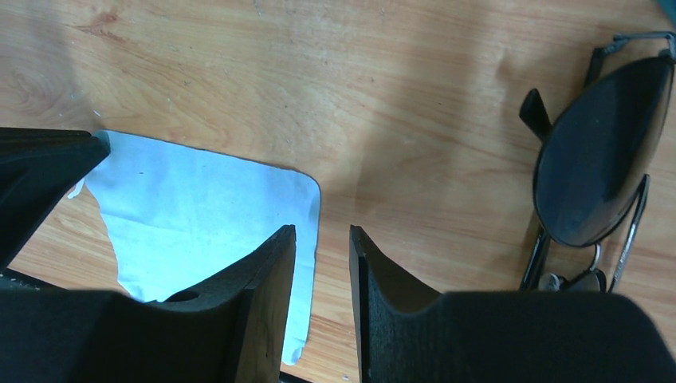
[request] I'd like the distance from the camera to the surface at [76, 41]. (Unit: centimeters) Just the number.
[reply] 15.1
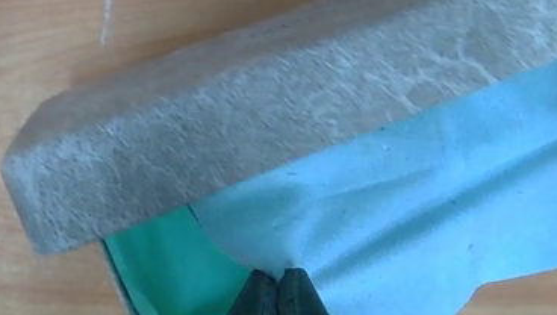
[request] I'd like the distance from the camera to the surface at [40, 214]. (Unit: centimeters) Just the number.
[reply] 9.9
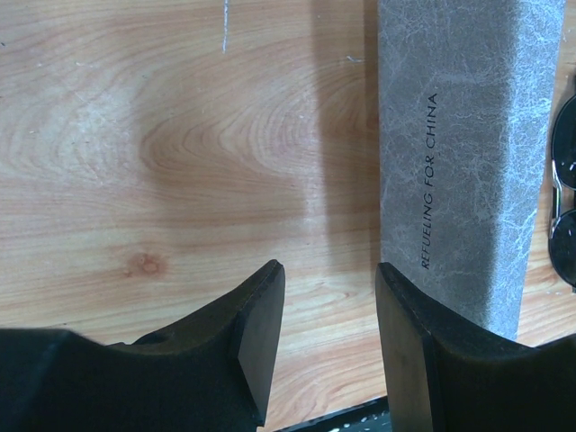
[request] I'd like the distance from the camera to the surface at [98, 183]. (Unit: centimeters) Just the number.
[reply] 15.8
